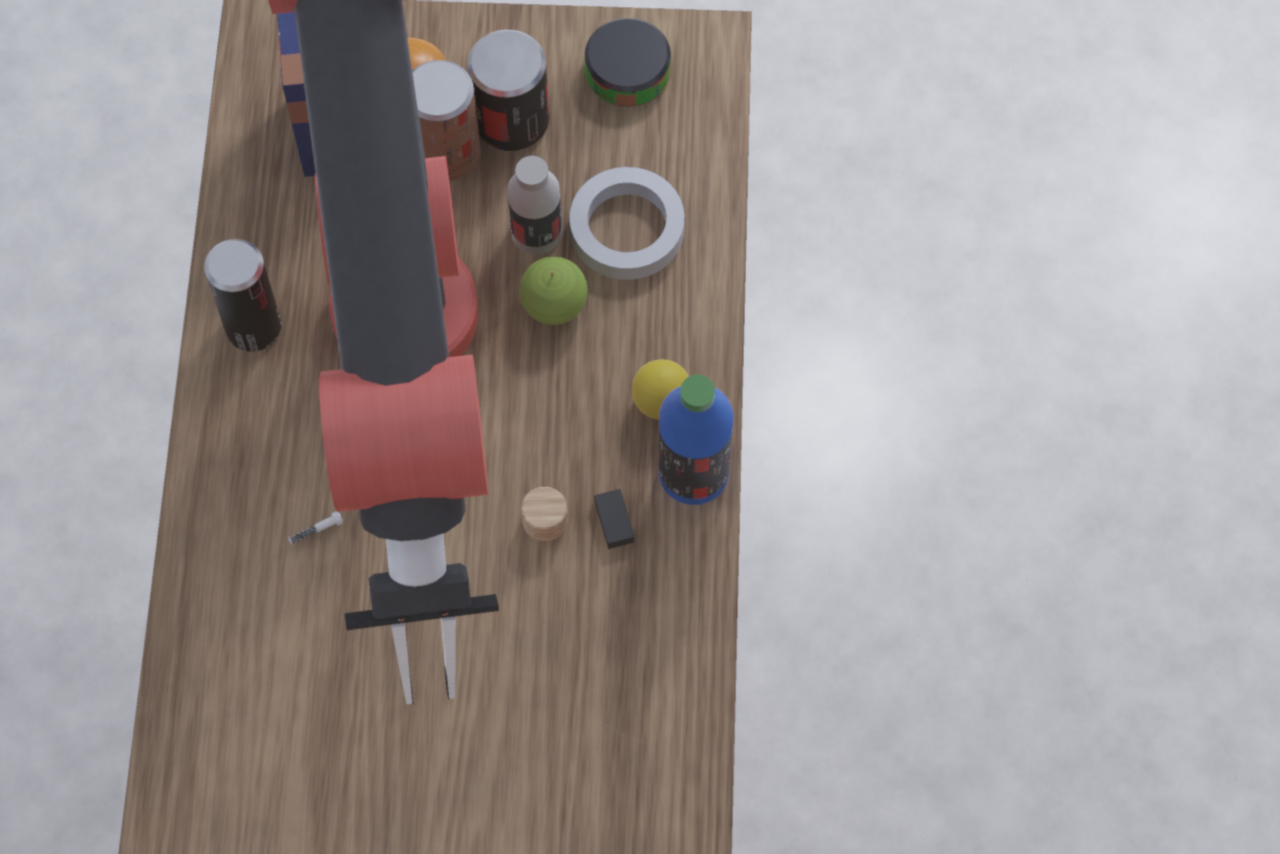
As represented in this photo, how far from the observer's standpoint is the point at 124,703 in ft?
9.883

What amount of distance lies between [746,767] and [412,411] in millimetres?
1229

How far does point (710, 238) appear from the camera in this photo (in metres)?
2.451

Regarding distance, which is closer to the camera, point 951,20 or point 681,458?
point 681,458

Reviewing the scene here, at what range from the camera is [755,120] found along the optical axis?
333.3cm

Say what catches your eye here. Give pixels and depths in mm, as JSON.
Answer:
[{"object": "bottle", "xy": [695, 441], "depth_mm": 2217}]

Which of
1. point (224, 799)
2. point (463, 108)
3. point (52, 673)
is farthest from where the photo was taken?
point (52, 673)

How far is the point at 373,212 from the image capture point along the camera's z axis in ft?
6.167

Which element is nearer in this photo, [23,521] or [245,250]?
[245,250]

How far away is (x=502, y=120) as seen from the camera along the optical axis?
2432 mm

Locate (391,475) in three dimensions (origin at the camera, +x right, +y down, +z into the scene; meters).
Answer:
(-0.182, 0.036, 1.865)

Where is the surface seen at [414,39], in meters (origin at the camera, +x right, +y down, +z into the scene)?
(-0.219, -0.376, 2.470)

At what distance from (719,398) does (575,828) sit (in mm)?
395

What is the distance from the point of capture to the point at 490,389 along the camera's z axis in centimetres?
238.6

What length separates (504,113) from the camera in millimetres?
2419

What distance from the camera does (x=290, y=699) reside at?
226.4 centimetres

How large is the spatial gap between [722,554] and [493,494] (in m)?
0.218

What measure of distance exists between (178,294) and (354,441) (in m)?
1.437
